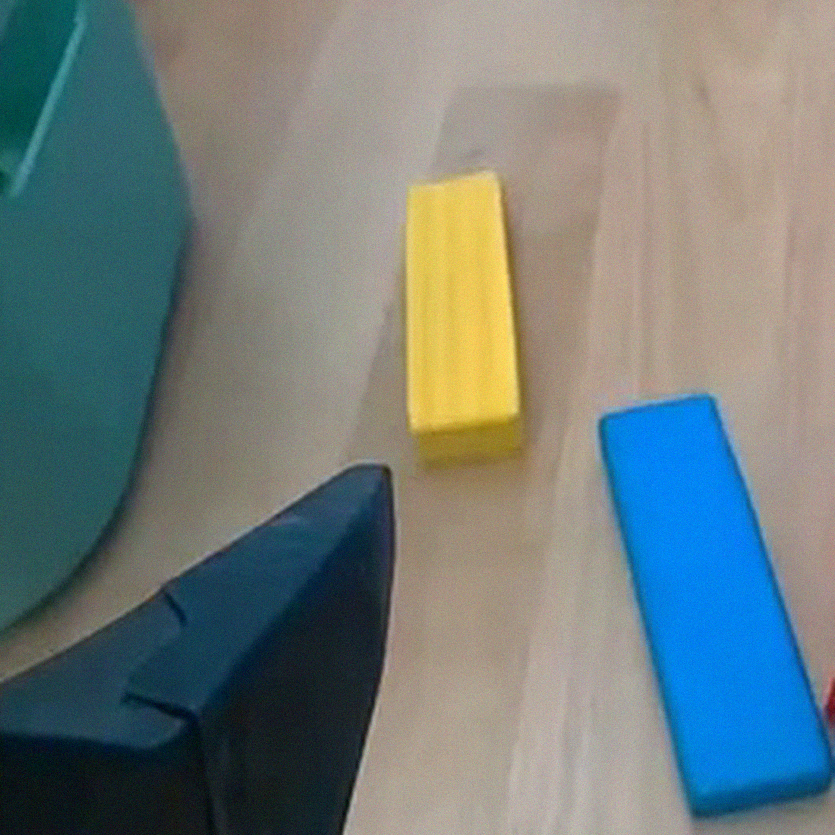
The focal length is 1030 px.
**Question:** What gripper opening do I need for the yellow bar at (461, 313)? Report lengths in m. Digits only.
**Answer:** 0.025

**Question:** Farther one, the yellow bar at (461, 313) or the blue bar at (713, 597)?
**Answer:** yellow bar

